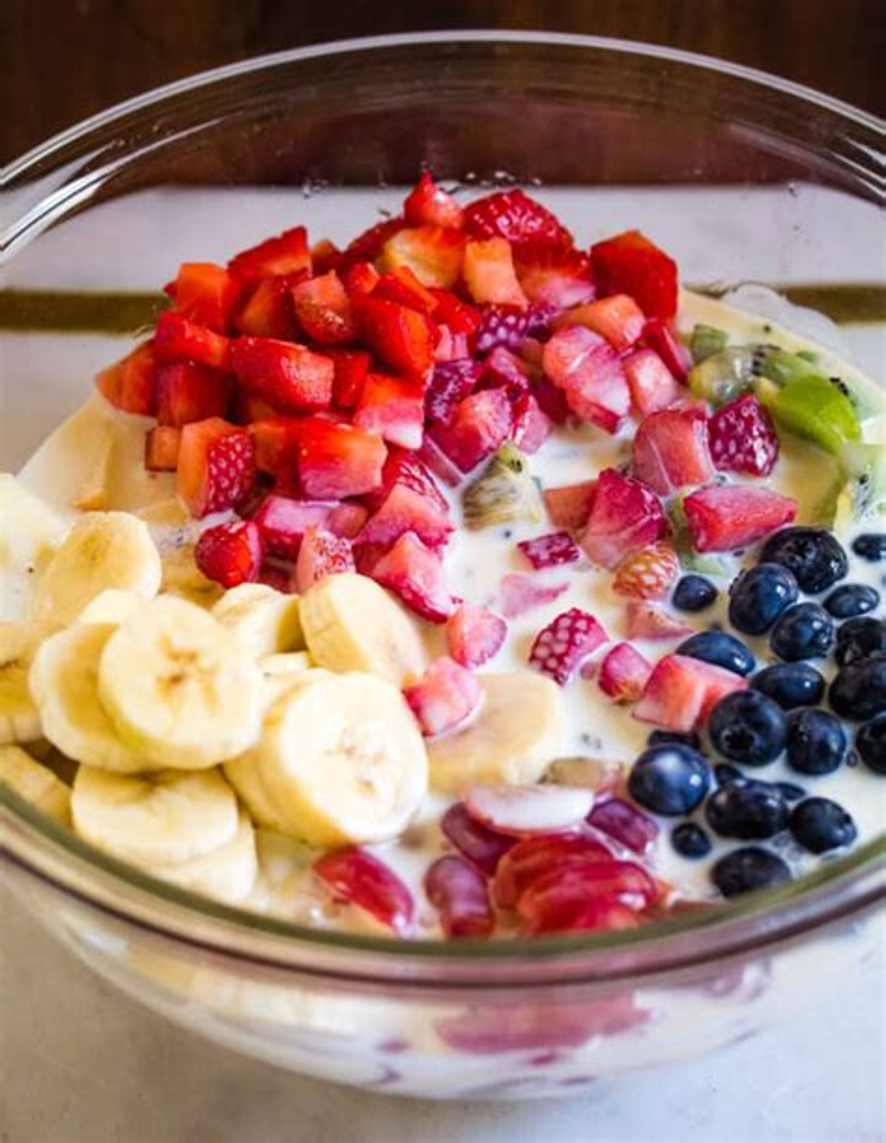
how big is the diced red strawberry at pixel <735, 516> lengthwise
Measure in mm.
22 mm
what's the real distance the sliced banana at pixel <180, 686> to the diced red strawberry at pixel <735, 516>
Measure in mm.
132 mm
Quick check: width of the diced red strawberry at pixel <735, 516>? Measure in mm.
12 mm
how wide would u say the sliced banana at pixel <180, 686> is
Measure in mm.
30 mm
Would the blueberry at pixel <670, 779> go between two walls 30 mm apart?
yes
